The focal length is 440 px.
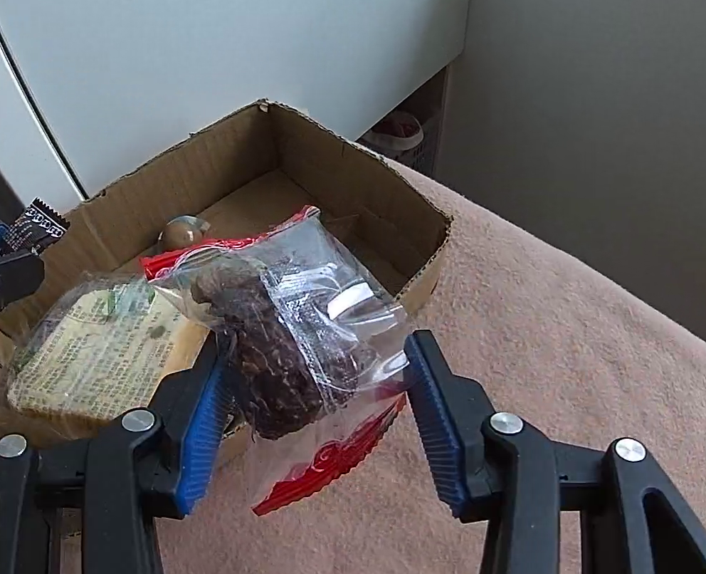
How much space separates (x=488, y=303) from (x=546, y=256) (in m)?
0.059

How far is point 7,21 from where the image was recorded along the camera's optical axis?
14.7 cm

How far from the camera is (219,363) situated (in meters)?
0.096

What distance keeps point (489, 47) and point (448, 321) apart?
563mm

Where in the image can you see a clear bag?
[293, 325]

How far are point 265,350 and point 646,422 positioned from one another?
0.794 ft

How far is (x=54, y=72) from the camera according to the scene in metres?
0.193

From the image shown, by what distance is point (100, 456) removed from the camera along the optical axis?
6.3cm

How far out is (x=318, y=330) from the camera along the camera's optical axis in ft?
0.313

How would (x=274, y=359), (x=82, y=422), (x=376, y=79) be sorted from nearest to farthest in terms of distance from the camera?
(x=274, y=359) → (x=82, y=422) → (x=376, y=79)

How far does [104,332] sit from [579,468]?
0.194 meters

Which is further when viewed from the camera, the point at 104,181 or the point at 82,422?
the point at 104,181

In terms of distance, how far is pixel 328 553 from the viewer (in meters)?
0.187

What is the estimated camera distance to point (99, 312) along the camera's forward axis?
0.193m

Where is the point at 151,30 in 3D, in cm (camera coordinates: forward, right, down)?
(23.2, -13.3, -16.7)

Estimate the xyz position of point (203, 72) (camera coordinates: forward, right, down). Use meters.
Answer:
(0.290, -0.113, -0.161)

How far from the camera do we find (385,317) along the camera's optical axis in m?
0.106
